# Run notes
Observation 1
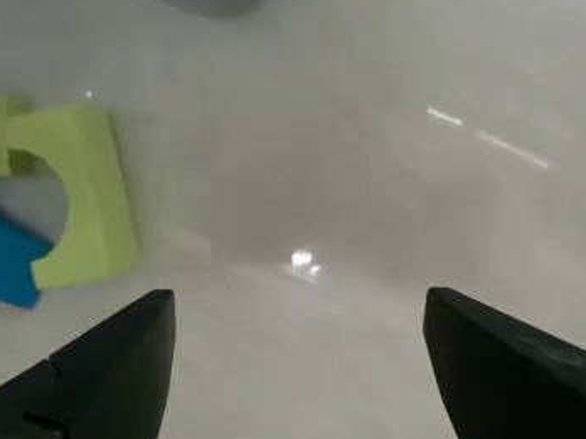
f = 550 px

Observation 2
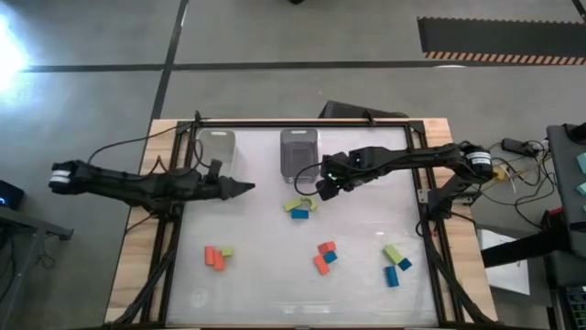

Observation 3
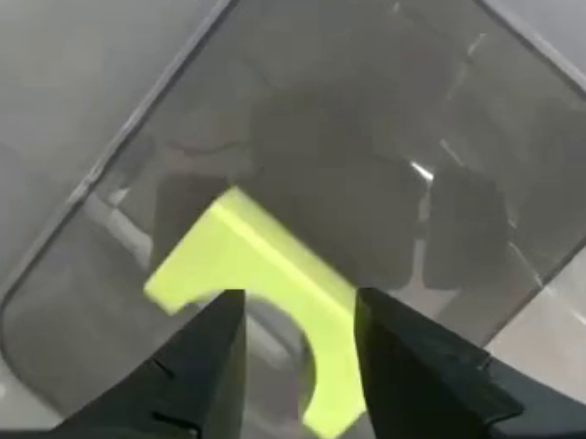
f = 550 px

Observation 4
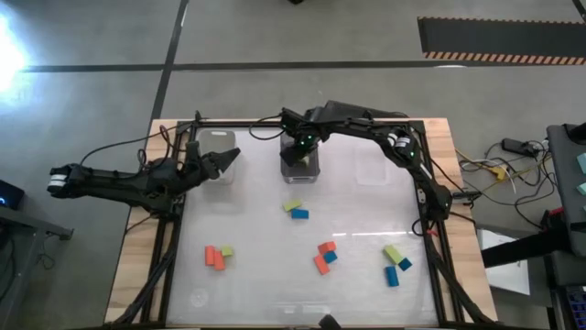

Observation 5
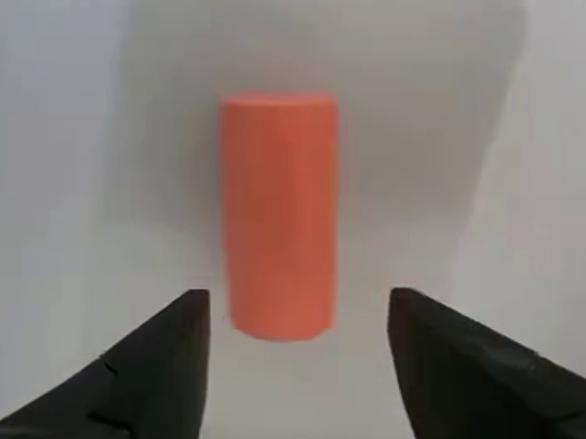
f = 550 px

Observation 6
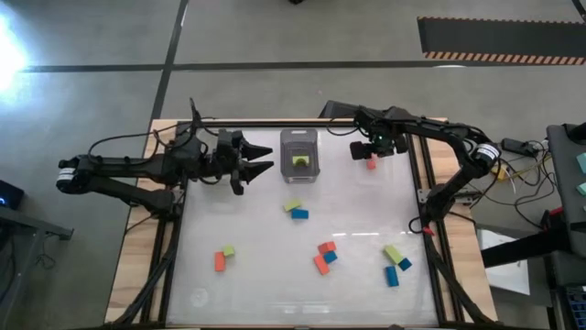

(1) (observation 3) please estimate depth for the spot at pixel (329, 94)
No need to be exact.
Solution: Approx. 153 mm.
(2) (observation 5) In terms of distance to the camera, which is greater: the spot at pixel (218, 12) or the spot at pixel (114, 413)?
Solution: The spot at pixel (218, 12).
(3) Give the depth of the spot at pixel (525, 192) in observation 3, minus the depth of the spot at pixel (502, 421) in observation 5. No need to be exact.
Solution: 85 mm.
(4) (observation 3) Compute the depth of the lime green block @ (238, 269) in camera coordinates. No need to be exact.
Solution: Approx. 129 mm.
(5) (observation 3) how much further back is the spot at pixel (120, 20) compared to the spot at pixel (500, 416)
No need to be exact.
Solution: Approx. 92 mm.
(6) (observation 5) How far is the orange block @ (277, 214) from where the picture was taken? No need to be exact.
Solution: Approx. 126 mm.
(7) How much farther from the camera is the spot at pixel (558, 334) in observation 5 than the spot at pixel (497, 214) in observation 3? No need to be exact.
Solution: 24 mm.
